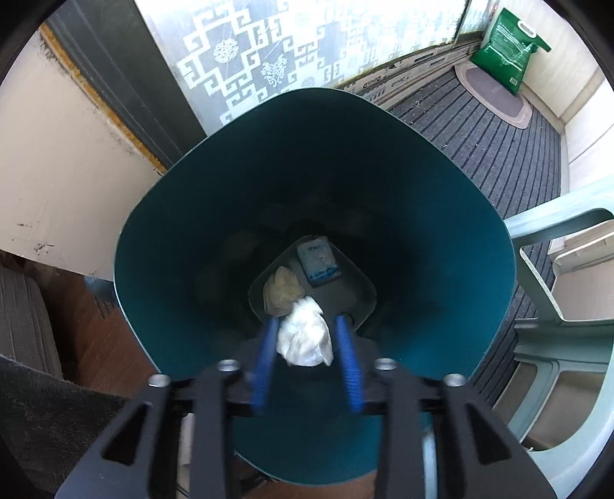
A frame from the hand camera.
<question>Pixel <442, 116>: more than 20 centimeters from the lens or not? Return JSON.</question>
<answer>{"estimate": true}</answer>
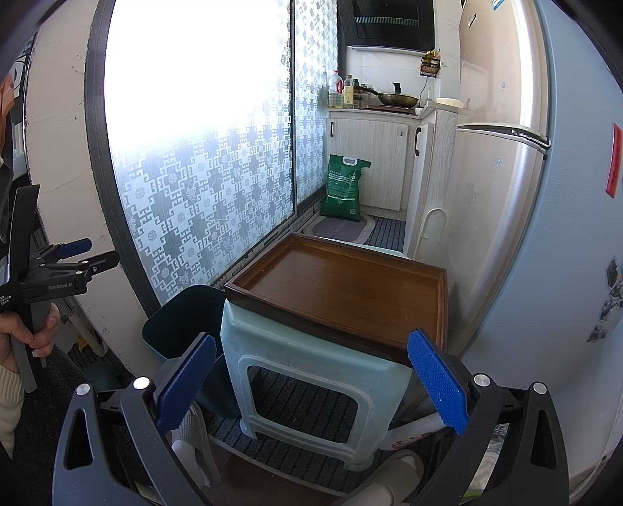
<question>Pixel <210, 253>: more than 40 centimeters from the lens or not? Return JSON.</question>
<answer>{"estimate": true}</answer>
